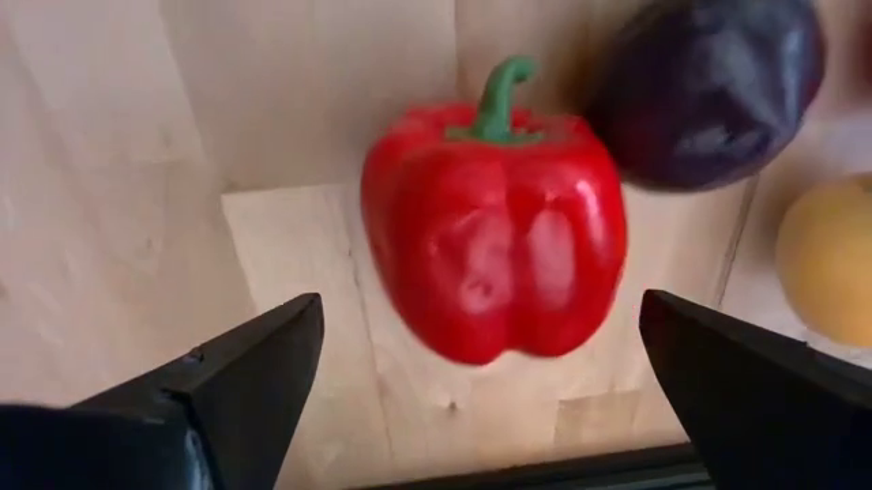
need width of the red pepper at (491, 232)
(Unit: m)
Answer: Approximately 0.068 metres.
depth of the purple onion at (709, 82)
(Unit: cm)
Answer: Approximately 12.1 centimetres.
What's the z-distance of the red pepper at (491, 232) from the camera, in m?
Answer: The red pepper at (491, 232) sits about 0.109 metres away.
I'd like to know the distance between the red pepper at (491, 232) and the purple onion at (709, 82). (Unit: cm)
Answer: 7.6 centimetres
